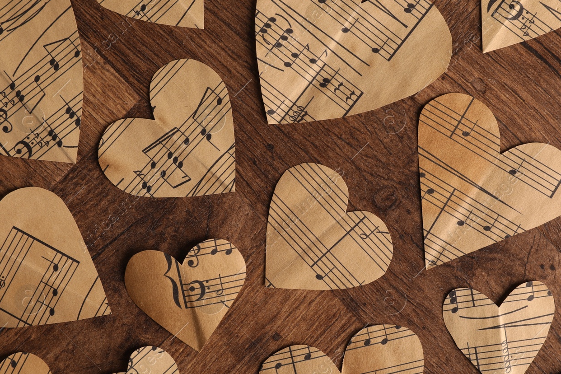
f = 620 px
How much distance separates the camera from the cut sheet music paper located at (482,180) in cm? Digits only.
16.1
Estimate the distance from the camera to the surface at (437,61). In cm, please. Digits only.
16.0
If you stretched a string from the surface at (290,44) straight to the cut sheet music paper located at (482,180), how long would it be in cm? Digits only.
6.1
